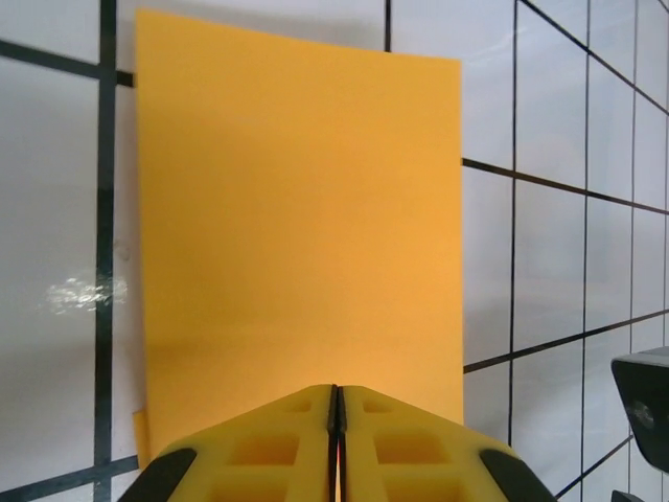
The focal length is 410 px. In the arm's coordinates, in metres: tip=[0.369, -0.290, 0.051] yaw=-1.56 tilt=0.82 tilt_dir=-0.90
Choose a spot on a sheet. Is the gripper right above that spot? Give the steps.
Sheet: at (298, 209)
Spot straight below the gripper: (245, 364)
Error right in the picture: about 0.019 m
Error up in the picture: about 0.049 m
Picture right, in the arm's axes = (cos(yaw), sin(yaw)) = (cos(-1.56), sin(-1.56)) = (0.011, -1.000)
Picture up, in the arm's axes = (-sin(yaw), cos(yaw)) = (1.000, 0.011)
Move = error right * picture right + error up * picture up = 0.019 * (0.011, -1.000) + 0.049 * (1.000, 0.011) = (0.049, -0.018) m
New position = tip + move = (0.369, -0.290) + (0.049, -0.018) = (0.418, -0.308) m
Distance to move = sqrt(0.049^2 + (-0.018)^2) = 0.052 m
Lined up (within 0.02 m)? 0.052 >= 0.02, so no
